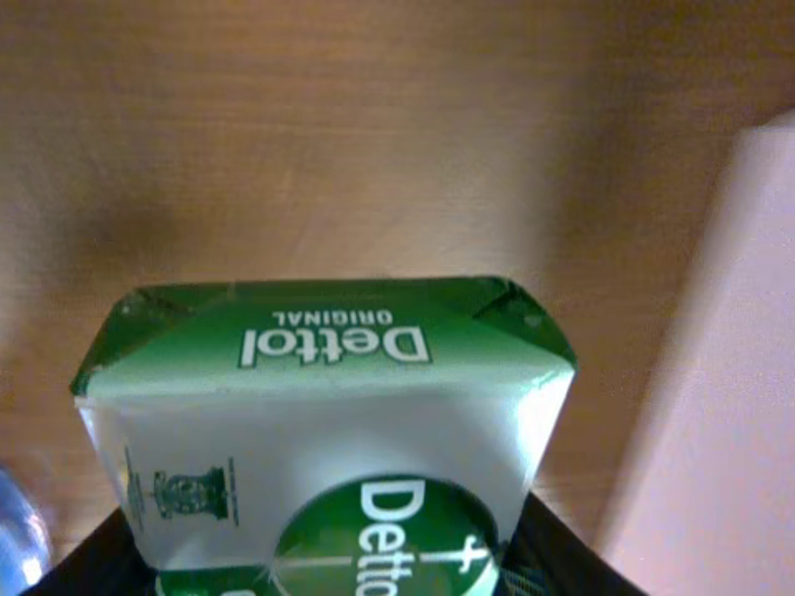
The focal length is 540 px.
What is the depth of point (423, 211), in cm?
16.0
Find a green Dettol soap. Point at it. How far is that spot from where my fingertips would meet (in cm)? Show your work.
Where the fingertips would meet: pixel (329, 489), depth: about 9.5 cm
Green Dettol soap: pixel (320, 414), depth: about 5.5 cm
Forward = object depth - fingertip depth = 5.5 - 9.5 = -4.0 cm
Right of the fingertips: about -0.1 cm
Down from the fingertips: about -2.2 cm
Total distance = sqrt(forward^2 + right^2 + down^2) = sqrt((-4.0)^2 + (-0.1)^2 + (-2.2)^2) = 4.6 cm
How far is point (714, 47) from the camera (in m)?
0.15
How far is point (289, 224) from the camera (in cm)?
15.8
